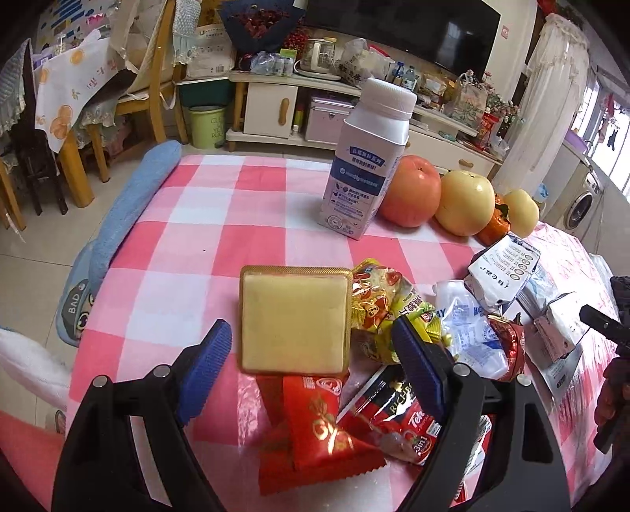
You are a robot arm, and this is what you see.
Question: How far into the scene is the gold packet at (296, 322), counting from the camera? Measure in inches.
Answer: 4.7 inches

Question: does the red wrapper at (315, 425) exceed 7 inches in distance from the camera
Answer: nope

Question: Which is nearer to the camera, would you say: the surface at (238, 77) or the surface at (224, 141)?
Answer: the surface at (238, 77)

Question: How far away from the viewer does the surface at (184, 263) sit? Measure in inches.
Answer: 6.6 inches

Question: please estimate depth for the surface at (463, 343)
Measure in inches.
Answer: 5.6 inches

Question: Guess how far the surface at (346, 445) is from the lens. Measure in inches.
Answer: 3.0 inches

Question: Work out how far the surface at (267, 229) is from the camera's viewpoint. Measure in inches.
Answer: 8.2 inches

